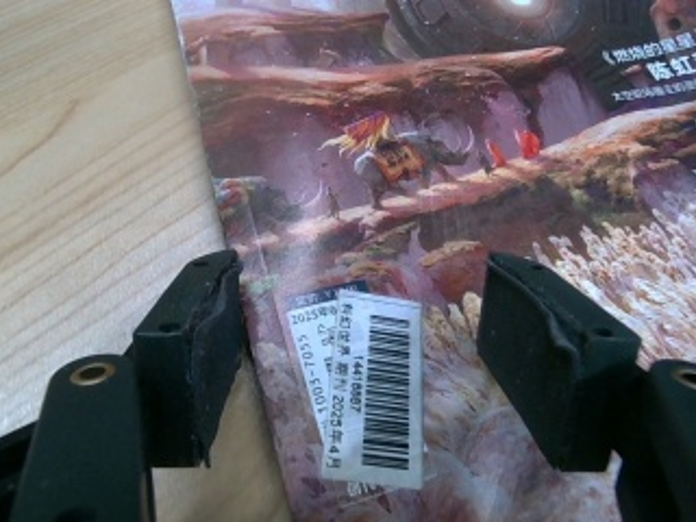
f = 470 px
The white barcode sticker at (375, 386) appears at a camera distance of 91 mm.
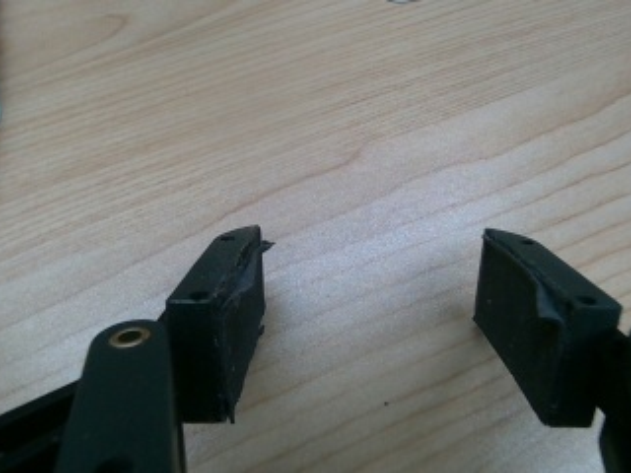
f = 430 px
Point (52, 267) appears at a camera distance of 113 mm.
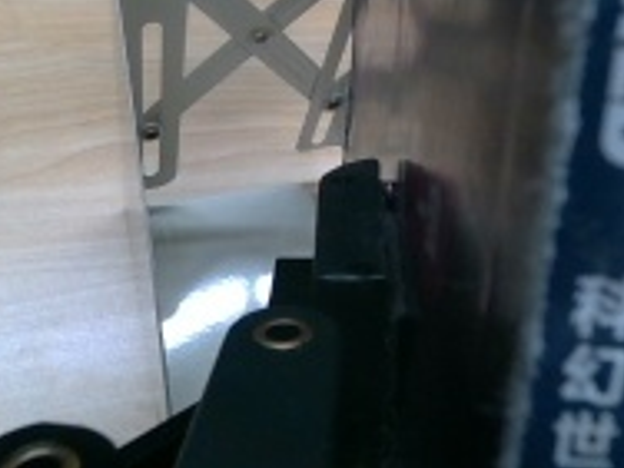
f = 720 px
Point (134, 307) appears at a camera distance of 307 mm.
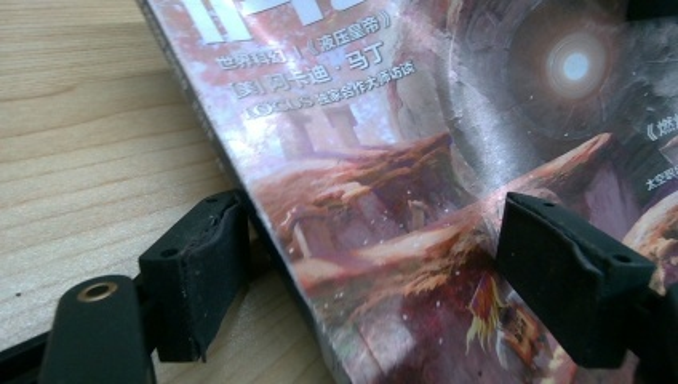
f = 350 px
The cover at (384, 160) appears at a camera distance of 94 mm.
